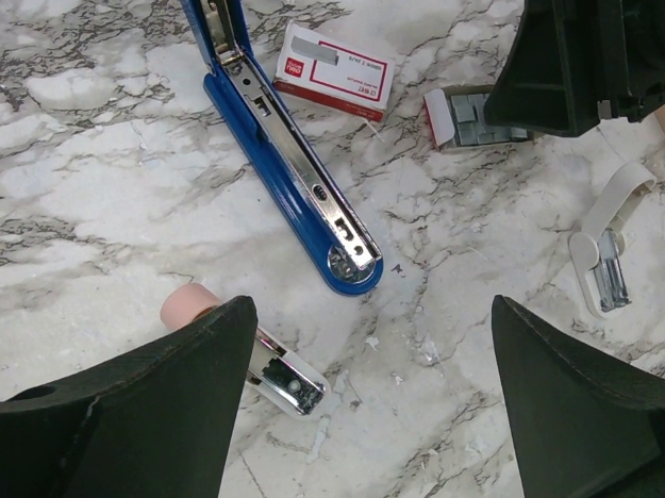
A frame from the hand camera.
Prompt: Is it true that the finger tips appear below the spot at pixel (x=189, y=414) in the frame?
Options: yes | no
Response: no

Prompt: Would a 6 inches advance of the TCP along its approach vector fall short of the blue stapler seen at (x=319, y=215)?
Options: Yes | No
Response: No

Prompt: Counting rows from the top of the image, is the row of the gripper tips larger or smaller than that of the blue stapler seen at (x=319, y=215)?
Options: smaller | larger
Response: larger

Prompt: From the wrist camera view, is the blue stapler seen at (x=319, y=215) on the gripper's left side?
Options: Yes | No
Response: Yes

